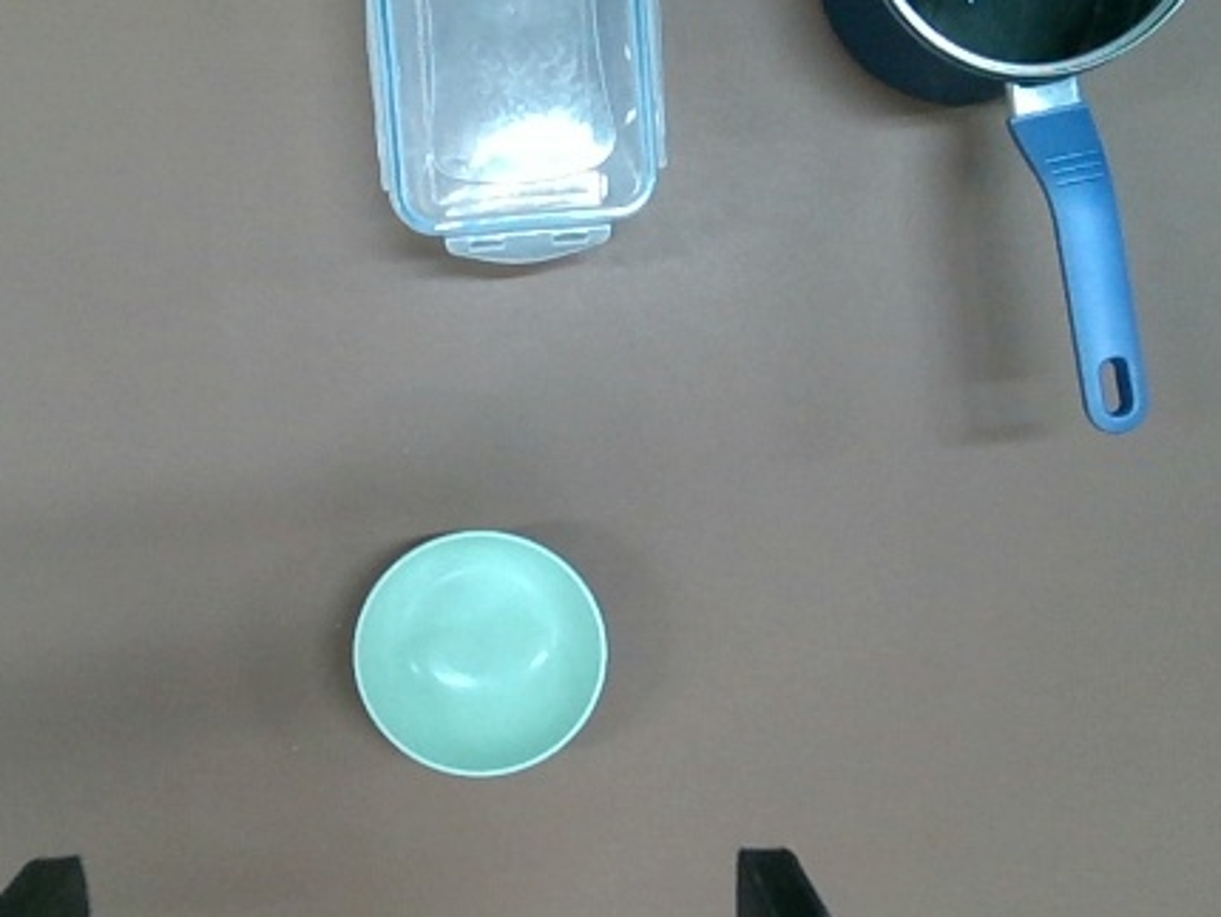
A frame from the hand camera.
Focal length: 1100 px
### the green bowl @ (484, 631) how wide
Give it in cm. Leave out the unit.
14.0

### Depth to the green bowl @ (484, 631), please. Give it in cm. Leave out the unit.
63.2

